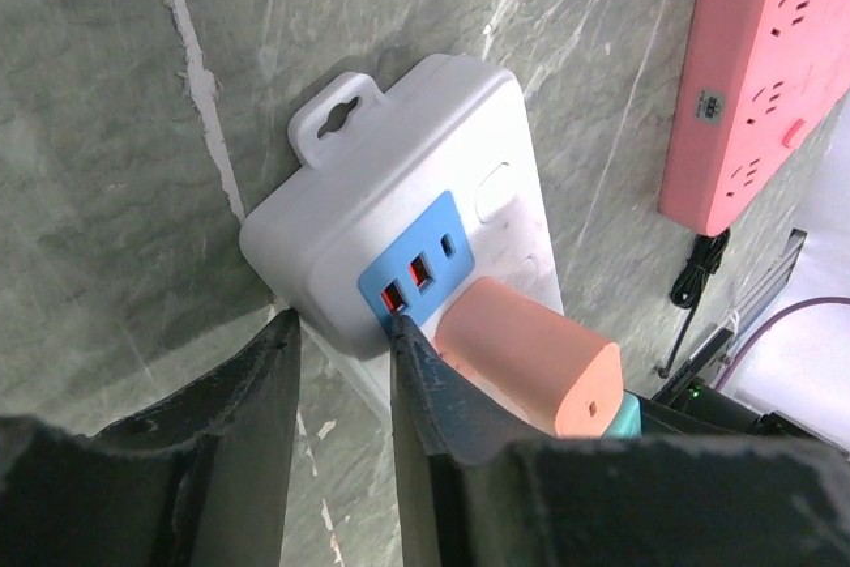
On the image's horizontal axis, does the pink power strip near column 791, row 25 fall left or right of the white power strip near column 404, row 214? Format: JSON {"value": "right"}
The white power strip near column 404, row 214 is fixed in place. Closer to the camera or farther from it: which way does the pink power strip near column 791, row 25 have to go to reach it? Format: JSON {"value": "closer"}
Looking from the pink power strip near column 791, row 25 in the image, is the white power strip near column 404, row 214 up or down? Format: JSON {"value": "down"}
